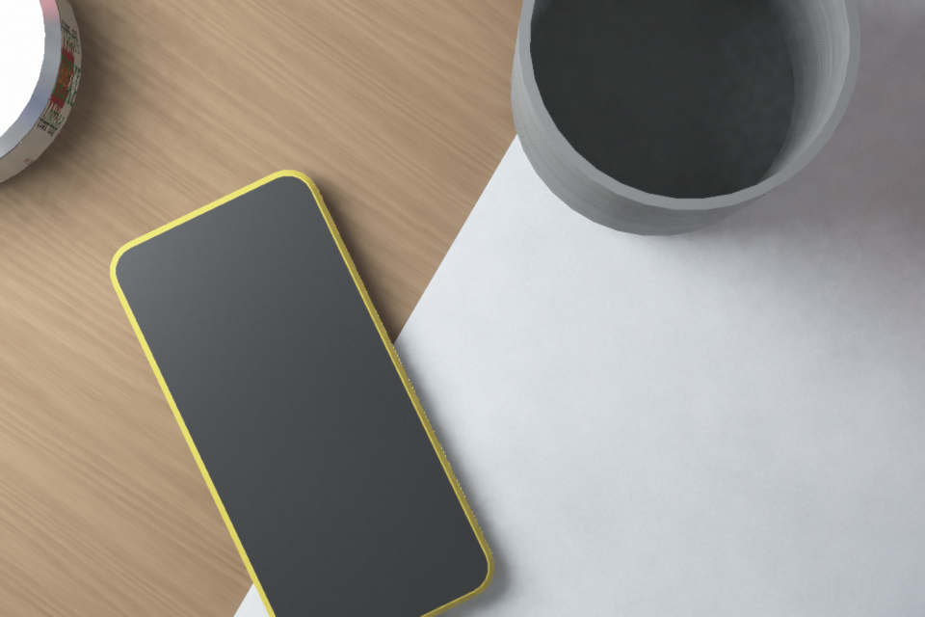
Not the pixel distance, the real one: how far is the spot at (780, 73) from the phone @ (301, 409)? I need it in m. 0.18 m.
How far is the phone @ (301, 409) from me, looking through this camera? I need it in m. 0.52 m.
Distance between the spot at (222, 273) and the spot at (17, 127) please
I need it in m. 0.07 m.
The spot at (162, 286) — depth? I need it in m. 0.53 m.
